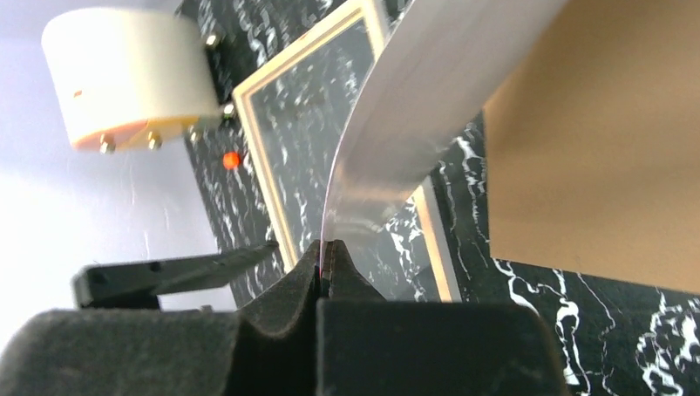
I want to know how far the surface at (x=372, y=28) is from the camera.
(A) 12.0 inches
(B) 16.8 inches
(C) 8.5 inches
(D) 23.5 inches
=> (B) 16.8 inches
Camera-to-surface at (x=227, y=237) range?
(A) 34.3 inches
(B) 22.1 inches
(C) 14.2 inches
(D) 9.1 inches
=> (A) 34.3 inches
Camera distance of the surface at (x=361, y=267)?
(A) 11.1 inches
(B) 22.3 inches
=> (B) 22.3 inches
